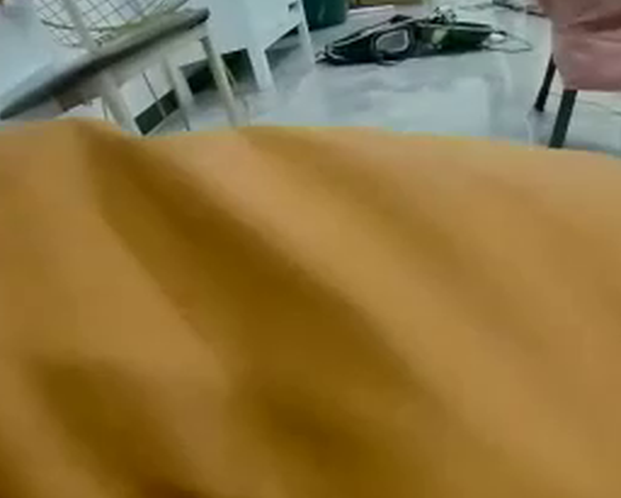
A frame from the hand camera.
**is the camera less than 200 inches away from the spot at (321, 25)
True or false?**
true

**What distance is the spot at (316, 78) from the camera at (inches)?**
about 65.6 inches

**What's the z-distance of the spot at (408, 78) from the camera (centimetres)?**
about 146.5 centimetres

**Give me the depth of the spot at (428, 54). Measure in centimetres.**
about 172.3 centimetres

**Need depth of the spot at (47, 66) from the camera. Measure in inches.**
about 31.1 inches

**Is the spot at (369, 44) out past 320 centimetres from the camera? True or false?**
false

